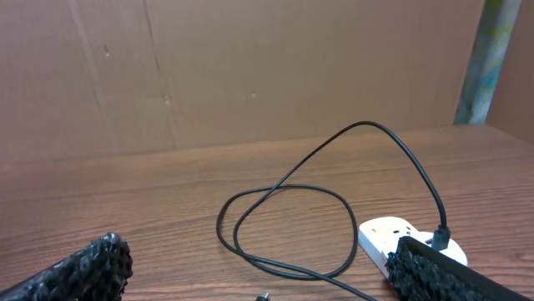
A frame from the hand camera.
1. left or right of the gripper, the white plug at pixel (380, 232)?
Right
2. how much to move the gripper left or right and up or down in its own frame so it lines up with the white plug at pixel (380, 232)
Right by 5.3 inches, down by 5.9 inches
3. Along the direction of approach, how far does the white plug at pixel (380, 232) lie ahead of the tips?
About 6.9 inches
